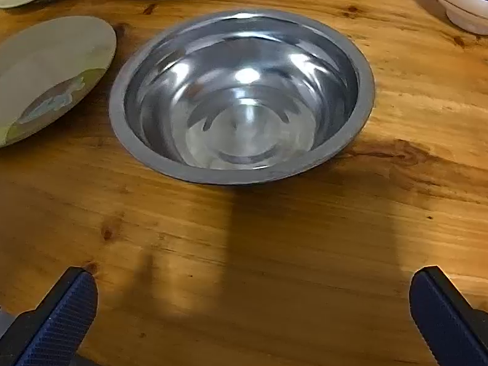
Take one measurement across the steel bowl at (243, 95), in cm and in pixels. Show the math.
Physical size: about 12.8 cm
Edge pixels: (107, 108), (375, 87)
Apparent size = sqrt((375 - 107)^2 + (108 - 87)^2) = 269 px
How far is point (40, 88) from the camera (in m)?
0.25
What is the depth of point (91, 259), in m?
0.17
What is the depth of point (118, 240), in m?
0.17
